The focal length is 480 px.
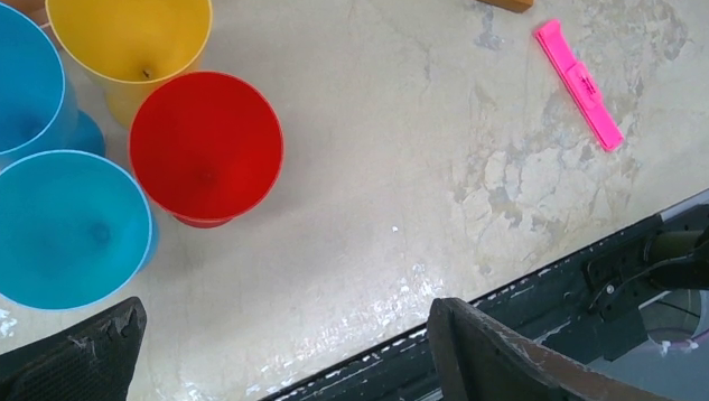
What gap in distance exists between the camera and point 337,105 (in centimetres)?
46.4

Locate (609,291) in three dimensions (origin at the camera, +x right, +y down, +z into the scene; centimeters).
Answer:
(27.4, 9.9, 53.1)

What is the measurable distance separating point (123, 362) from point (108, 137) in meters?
0.32

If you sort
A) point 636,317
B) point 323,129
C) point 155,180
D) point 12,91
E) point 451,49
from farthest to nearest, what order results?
point 636,317, point 451,49, point 323,129, point 12,91, point 155,180

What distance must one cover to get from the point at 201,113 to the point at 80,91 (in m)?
0.16

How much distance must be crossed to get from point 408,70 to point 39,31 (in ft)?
1.10

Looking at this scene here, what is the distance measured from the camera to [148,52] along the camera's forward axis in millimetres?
348

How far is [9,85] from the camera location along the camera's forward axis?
292 millimetres

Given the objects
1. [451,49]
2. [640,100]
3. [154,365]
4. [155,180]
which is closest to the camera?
[155,180]

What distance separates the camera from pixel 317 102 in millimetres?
457

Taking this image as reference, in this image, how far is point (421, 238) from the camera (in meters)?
0.48

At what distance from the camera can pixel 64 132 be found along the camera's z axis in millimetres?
257

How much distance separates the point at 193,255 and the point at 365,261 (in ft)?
0.52

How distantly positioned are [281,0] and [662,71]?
1.521ft

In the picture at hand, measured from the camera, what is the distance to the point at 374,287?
459 millimetres

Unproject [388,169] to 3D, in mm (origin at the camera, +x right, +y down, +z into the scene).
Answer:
(31, -29, 475)

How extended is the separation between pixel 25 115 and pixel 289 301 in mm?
252

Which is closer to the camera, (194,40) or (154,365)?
(194,40)

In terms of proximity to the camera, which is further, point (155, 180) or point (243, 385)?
point (243, 385)

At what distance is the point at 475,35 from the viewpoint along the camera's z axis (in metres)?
0.52

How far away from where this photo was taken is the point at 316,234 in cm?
44.5

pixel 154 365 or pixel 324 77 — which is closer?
pixel 154 365

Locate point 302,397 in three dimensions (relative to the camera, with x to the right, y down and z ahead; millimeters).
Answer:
(-47, 177, 423)
